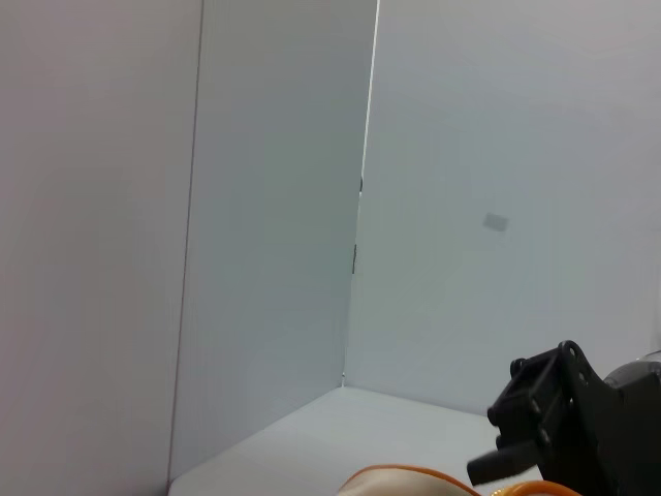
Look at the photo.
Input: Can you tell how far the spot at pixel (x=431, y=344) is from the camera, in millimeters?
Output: About 903 mm.
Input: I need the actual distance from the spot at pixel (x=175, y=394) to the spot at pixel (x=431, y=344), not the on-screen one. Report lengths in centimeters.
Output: 43.8 cm or so.
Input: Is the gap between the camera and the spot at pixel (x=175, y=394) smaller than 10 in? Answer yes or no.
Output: no
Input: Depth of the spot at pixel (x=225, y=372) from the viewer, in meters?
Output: Its depth is about 0.649 m.
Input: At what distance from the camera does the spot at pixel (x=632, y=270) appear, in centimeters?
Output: 80.3 cm.
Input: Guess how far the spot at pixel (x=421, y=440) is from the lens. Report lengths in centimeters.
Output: Somewhere near 75.8 cm.
